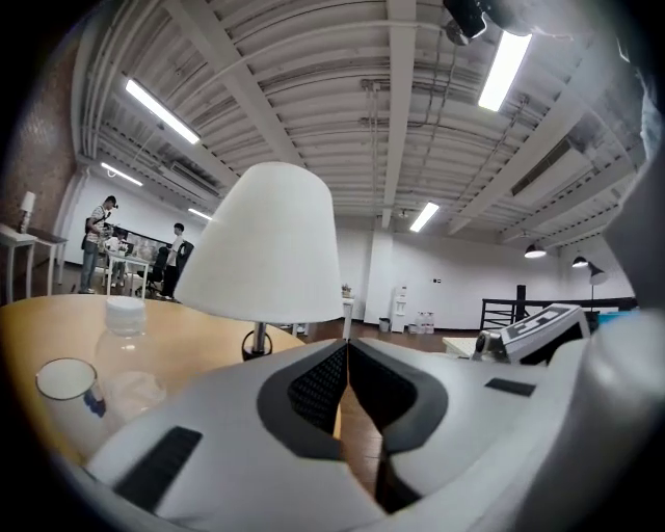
Question: distance from camera to the spot at pixel (427, 158)?
Answer: 1.87 metres from the camera.

Question: distance from camera to the spot at pixel (452, 302)?
Answer: 3.38 metres from the camera.

Question: distance from camera to the spot at pixel (426, 285)?
Answer: 3.55 metres from the camera.

Question: distance from camera to the spot at pixel (377, 171)?
Answer: 2.38 metres from the camera.

Question: distance from camera to the spot at pixel (429, 350)?
Answer: 2.20 metres from the camera.

Question: distance from camera to the spot at pixel (358, 242)?
Answer: 4.05 metres from the camera.

Question: What depth would a depth sensor at the camera report for the spot at pixel (383, 338)?
Answer: 2.76 metres.

Question: What's the as-the-crow-flies distance from the spot at pixel (426, 285) to the spot at pixel (383, 338)?
Answer: Roughly 1.72 metres.

